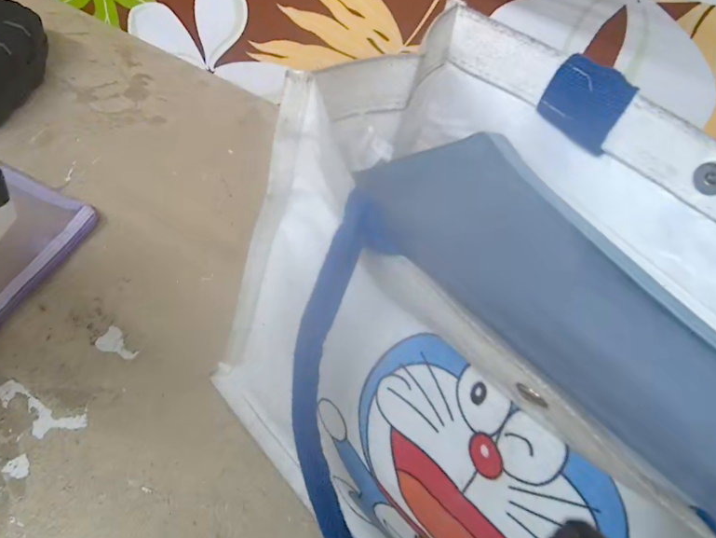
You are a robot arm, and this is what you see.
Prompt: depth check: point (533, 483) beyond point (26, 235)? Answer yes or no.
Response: no

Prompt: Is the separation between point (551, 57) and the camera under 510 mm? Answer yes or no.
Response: yes

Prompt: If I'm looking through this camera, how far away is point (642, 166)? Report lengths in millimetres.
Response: 334

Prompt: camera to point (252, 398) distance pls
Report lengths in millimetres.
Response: 409

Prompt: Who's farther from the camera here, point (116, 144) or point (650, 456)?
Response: point (116, 144)

